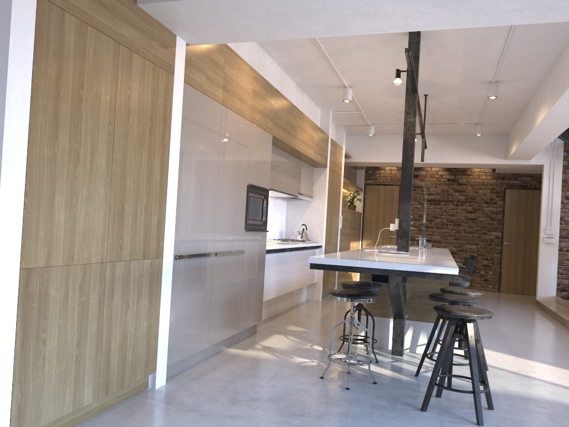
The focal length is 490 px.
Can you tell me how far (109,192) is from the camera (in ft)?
8.49

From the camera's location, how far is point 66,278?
2321 mm

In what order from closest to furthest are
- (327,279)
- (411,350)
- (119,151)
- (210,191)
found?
(119,151)
(210,191)
(411,350)
(327,279)

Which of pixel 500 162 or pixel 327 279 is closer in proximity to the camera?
pixel 327 279

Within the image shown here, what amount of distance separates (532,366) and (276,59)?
3869 mm

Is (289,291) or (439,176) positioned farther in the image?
(439,176)

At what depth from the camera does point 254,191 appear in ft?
15.2

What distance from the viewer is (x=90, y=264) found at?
2.48 m

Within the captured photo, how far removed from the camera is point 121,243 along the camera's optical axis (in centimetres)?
271

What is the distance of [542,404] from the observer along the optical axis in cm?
325

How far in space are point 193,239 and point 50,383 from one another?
4.72 ft

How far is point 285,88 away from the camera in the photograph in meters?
5.76

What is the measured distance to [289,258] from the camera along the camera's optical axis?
5.94 m

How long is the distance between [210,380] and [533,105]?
201 inches

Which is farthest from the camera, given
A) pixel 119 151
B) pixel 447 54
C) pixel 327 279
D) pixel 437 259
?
pixel 327 279

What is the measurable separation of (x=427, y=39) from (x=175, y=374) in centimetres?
360

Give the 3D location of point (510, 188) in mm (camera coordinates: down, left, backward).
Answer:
(-654, -4569, -9967)

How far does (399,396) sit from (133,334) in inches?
68.8

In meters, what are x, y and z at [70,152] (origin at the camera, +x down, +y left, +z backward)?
(-0.32, 1.00, -2.31)

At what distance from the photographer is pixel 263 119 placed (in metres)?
4.71

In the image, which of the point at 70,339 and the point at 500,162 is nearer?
the point at 70,339

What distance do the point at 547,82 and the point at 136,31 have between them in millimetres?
4428

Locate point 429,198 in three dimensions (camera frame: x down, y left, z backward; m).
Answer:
(-0.47, -3.07, -10.44)
